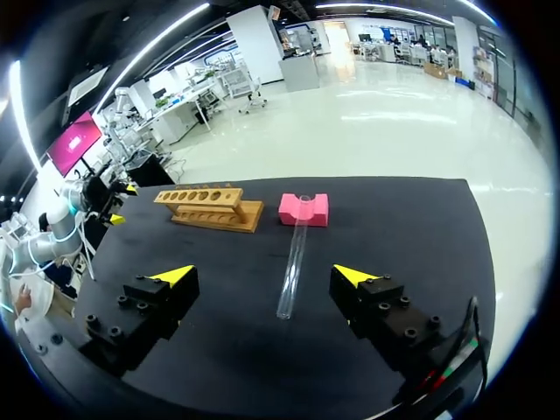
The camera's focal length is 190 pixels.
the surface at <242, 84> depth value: 9.0 feet.
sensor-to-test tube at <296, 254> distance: 0.9 feet.
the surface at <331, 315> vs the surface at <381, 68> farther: The surface at <381, 68>.
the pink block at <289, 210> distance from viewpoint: 1.0 feet.
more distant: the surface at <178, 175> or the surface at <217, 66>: The surface at <217, 66>.
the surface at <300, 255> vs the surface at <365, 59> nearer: The surface at <300, 255>.
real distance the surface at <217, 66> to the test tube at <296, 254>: 17.2 feet.
